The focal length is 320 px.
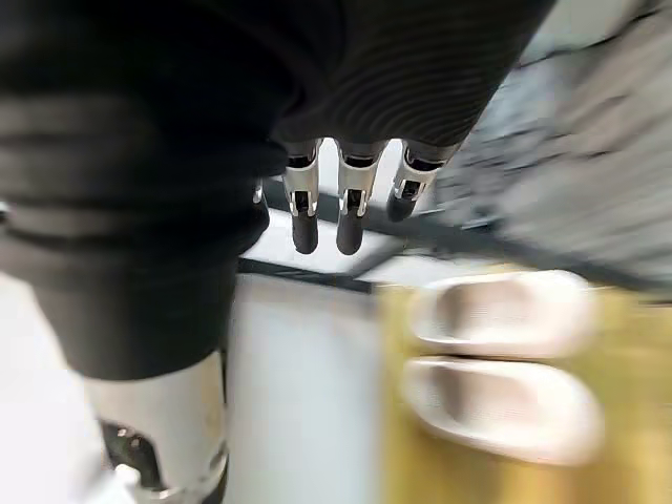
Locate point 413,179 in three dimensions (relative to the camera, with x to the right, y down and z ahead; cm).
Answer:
(3.4, -3.3, 12.3)

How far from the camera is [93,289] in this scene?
0.160ft

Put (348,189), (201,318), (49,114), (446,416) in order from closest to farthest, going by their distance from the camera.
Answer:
(49,114) → (201,318) → (348,189) → (446,416)

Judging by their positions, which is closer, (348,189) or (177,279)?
(177,279)

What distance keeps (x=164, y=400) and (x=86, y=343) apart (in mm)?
17

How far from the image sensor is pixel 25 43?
0.108ft

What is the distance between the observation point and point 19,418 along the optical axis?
0.42 metres

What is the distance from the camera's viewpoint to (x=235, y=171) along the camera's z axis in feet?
0.17

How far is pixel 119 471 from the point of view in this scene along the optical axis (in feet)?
0.23

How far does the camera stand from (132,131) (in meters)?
0.04

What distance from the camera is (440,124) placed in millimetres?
70

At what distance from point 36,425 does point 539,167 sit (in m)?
1.18

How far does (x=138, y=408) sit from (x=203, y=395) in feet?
0.04

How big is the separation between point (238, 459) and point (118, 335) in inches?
20.40

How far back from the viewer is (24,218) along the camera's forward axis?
45 millimetres

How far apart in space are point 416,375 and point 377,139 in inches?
14.94

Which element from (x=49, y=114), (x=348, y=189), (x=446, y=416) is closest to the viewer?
(x=49, y=114)

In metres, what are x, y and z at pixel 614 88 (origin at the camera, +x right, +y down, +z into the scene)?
(0.734, -0.448, 0.792)

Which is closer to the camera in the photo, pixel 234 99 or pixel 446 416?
pixel 234 99

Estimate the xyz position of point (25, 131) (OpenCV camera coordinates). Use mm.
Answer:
(-37, -16, 38)

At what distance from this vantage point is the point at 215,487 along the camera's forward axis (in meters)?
0.08

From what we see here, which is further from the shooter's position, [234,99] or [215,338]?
[215,338]

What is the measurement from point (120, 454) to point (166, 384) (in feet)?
0.08
